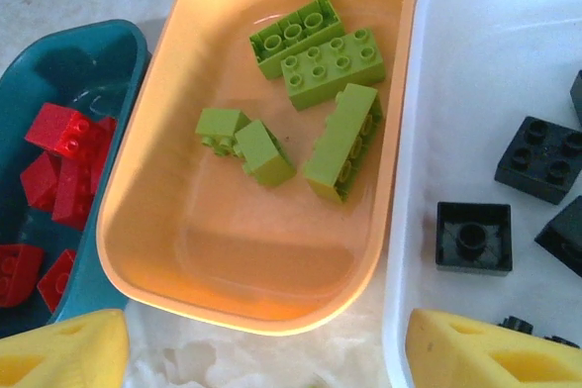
Query: To drag the white tray at (497, 47) toward the centre of the photo, which way should it be pulled, left or right?
Result: Left.
Query: Would a small pan to the right move the white tray at (497, 47) closer to the edge of the picture?
Result: No.
